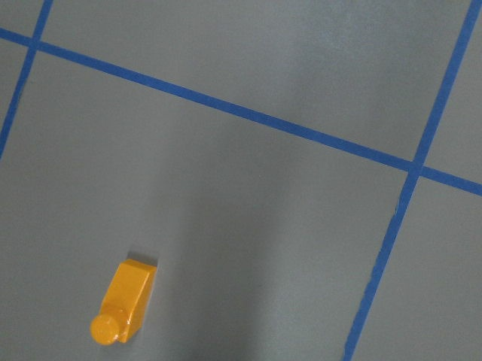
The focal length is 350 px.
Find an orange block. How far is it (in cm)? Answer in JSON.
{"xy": [119, 319], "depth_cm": 30.7}
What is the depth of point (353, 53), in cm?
32.7
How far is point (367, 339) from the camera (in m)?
0.33
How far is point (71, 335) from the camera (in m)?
0.36
